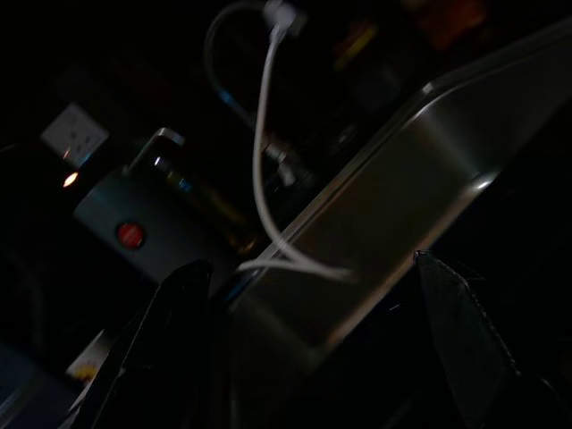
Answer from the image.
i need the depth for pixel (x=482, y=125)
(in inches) About 20.8 inches from the camera.
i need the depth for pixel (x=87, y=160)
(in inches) About 25.3 inches from the camera.
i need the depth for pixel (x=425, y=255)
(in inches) About 4.0 inches from the camera.
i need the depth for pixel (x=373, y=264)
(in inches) About 23.4 inches from the camera.
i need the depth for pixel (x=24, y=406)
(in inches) About 20.8 inches from the camera.
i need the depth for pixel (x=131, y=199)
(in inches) About 20.6 inches from the camera.
